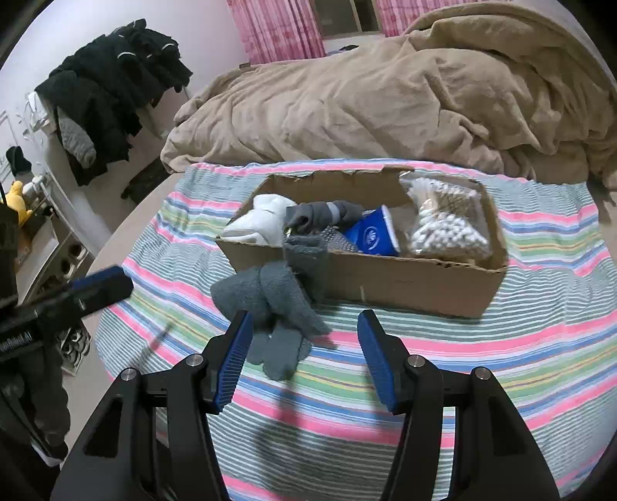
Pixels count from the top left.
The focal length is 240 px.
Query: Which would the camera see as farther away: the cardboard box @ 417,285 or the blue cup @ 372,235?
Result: blue cup
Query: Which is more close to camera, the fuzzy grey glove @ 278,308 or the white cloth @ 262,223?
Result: fuzzy grey glove
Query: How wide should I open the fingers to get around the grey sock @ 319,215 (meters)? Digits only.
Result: 0.026
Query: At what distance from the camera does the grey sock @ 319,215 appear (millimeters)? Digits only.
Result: 218
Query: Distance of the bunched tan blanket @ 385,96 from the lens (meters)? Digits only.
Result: 0.297
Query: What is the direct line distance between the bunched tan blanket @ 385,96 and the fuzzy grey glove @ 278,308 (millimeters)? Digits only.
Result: 343
